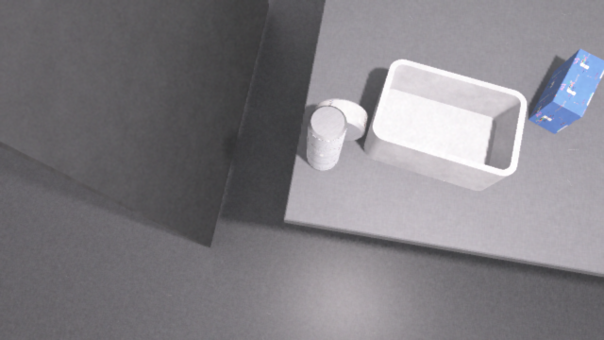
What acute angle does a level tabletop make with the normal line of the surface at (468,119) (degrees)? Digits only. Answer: 90
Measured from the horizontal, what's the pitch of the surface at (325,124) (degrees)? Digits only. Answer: 0
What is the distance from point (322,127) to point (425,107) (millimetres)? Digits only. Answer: 243
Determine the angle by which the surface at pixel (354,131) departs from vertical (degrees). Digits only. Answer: 1
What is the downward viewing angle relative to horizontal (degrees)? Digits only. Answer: 72
